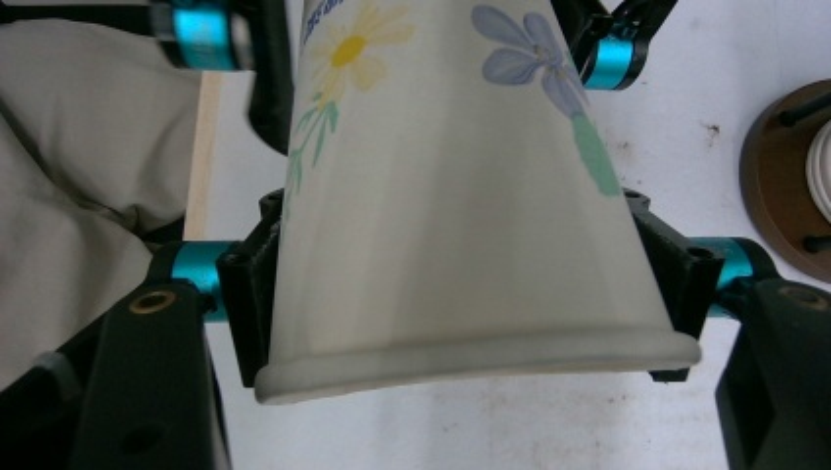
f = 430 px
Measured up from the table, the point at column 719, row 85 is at 0cm.
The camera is 21cm above the table.
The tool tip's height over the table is 10cm.
